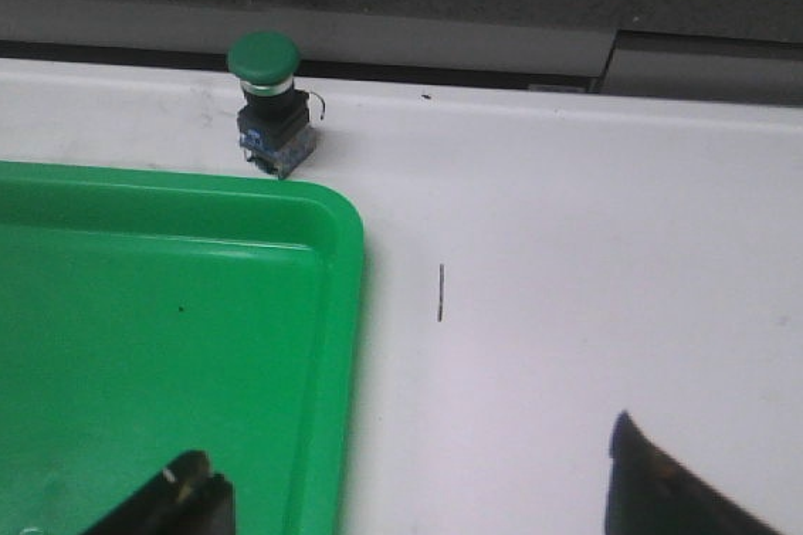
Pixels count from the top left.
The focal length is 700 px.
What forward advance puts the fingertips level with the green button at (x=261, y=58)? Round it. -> 29 cm
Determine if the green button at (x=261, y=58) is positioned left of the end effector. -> yes
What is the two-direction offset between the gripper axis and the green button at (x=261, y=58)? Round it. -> left: 8 cm, up: 6 cm
